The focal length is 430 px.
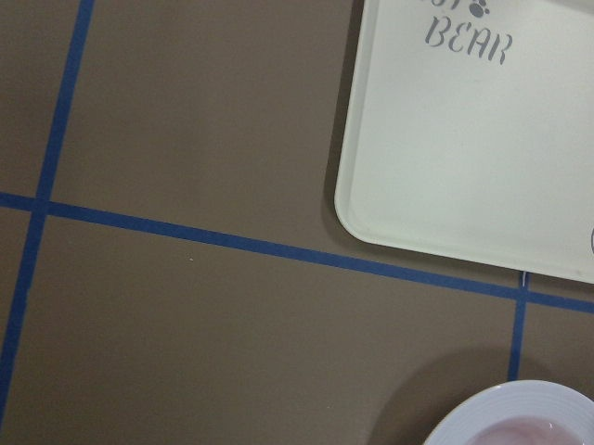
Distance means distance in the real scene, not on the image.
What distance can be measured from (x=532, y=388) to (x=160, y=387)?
0.289 metres

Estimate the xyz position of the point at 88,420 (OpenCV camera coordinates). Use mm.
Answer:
(-152, 142, 312)

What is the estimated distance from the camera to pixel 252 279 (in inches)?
13.41

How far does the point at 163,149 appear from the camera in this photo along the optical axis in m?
0.334

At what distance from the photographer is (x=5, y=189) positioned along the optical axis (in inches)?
12.26

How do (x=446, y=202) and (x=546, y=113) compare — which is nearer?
(x=446, y=202)

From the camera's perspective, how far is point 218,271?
336 mm

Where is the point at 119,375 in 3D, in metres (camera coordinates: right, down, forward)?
(-0.131, 0.111, 0.318)

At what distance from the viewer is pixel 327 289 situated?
35.1cm

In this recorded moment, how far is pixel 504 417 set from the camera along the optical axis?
33.8 centimetres

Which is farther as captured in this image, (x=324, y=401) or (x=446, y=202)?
(x=446, y=202)

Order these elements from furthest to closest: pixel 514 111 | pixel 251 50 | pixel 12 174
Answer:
1. pixel 514 111
2. pixel 251 50
3. pixel 12 174

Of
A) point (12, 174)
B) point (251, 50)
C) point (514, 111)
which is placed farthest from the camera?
point (514, 111)

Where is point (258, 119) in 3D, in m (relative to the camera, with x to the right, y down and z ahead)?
(-0.032, -0.086, 0.349)

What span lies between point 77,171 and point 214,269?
0.125 meters

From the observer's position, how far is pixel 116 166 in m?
0.327

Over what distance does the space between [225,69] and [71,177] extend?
144 mm

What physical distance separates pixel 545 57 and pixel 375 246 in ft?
0.804

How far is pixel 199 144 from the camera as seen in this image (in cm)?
33.9

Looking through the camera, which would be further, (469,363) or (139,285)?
(469,363)

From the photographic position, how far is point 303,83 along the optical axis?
1.174 feet

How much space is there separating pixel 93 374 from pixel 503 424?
0.319 metres

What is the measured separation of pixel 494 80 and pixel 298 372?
1.014ft
